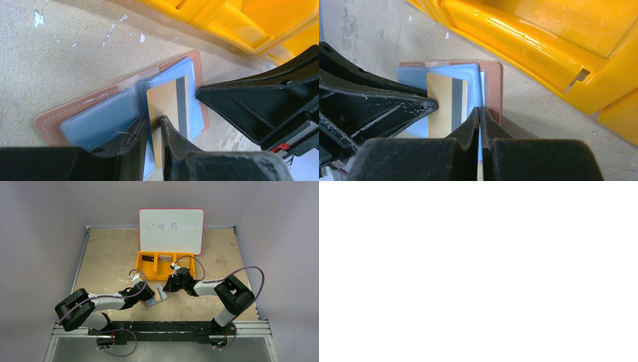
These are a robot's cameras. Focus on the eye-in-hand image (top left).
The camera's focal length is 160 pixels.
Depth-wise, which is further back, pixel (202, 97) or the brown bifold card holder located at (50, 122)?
pixel (202, 97)
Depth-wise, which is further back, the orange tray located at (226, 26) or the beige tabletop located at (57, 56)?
orange tray
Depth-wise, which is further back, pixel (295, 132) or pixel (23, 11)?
pixel (295, 132)
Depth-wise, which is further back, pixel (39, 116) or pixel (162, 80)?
pixel (162, 80)
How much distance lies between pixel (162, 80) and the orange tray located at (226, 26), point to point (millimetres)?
74
